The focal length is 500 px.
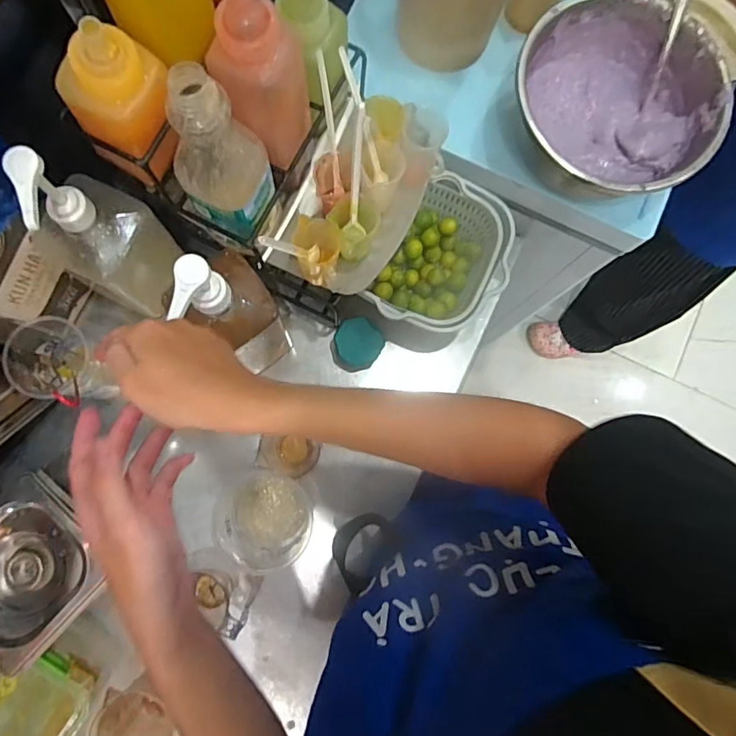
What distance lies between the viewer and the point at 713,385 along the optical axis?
5.011 ft

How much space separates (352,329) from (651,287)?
0.889m

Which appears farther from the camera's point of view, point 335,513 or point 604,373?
point 604,373

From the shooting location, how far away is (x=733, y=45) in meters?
0.757

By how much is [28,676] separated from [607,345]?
1433 millimetres

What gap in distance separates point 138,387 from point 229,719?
0.260 m

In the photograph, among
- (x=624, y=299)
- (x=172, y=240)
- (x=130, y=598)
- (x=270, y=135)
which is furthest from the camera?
(x=624, y=299)

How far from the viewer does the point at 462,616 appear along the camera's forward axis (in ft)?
1.251

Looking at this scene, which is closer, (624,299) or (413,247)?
(413,247)

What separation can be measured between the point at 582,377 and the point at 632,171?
2.914 feet

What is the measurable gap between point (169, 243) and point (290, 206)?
0.171 meters

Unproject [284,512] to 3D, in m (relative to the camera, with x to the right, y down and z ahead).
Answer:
(-0.114, 0.196, 0.669)

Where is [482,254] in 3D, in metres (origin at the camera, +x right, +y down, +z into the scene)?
(0.158, -0.155, 0.699)

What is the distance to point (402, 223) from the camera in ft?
2.109

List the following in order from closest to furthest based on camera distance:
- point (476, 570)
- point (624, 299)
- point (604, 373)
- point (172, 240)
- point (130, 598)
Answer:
point (130, 598)
point (476, 570)
point (172, 240)
point (624, 299)
point (604, 373)

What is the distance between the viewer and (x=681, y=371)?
1535mm

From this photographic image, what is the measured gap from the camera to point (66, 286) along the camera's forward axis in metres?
0.651

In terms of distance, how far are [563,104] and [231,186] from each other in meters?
0.491

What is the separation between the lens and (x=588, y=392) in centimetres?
149.9

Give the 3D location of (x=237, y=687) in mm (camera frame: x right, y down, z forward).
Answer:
(-102, 252, 383)

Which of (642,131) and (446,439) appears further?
(642,131)

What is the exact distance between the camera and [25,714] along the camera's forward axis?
0.611 metres

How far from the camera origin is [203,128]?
1.408 ft
